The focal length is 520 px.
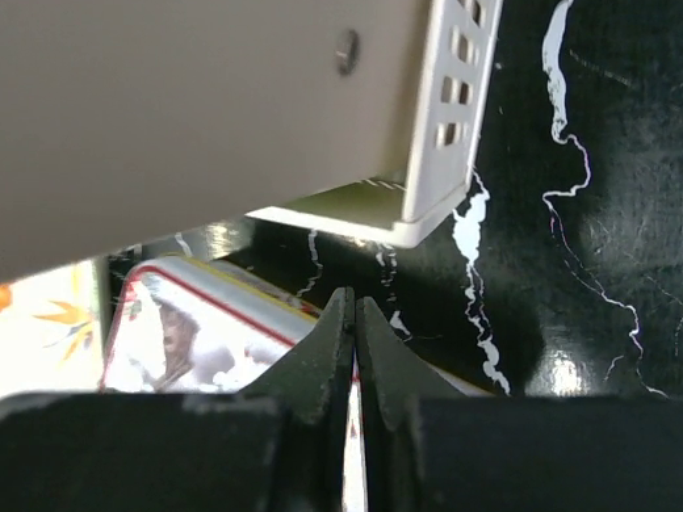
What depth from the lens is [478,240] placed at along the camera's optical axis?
0.667ft

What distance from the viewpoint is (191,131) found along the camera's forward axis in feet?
0.203

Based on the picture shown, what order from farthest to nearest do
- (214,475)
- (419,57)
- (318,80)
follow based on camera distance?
(419,57) → (318,80) → (214,475)

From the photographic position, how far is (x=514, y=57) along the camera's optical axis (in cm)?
18.2

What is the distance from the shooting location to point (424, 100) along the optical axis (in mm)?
111

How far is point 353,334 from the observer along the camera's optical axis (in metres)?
0.115

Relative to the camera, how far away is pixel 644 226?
180 mm

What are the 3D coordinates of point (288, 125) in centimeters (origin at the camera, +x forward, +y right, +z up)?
(7.8, -0.8, 2.0)

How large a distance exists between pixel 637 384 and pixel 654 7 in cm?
13.6

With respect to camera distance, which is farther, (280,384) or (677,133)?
(677,133)

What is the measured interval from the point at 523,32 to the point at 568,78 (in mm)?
23

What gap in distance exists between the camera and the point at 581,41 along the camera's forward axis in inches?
6.79

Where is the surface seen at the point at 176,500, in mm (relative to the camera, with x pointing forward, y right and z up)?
(34, -11, -16)

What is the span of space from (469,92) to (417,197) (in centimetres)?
6.9

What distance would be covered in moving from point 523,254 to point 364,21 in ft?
0.442

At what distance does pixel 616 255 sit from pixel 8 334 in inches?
13.05

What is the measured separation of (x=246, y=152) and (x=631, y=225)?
0.161 meters

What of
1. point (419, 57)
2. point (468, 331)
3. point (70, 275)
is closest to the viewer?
point (419, 57)

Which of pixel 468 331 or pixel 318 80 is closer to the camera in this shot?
pixel 318 80

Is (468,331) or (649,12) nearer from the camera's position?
(649,12)

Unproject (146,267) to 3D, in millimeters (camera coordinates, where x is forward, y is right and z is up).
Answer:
(201, -75, -4)

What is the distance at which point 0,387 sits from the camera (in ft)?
1.083

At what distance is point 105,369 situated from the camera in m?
0.216
